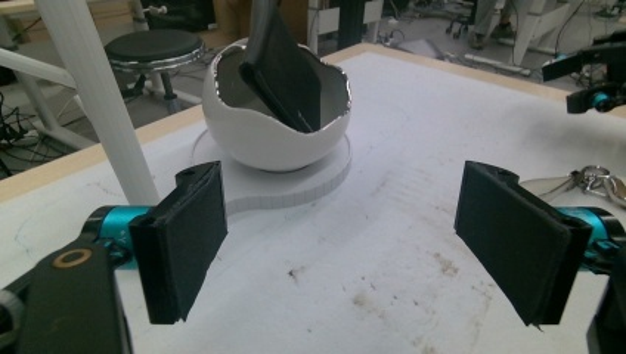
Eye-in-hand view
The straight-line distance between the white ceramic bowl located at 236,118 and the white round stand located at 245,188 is 7.0cm.
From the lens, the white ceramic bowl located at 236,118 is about 24.4cm away.
